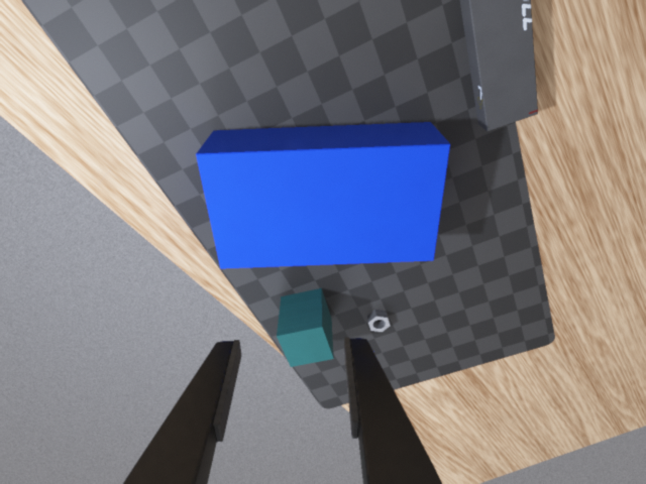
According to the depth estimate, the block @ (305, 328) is 443 mm from the camera.
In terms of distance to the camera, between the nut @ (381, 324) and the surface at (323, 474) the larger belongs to the surface at (323, 474).
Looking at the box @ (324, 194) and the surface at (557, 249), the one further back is the surface at (557, 249).
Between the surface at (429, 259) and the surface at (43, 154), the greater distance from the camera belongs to the surface at (43, 154).
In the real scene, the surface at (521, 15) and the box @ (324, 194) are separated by 214 mm, point to point.
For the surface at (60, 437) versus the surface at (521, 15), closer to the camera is the surface at (521, 15).
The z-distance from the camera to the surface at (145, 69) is 356 mm.
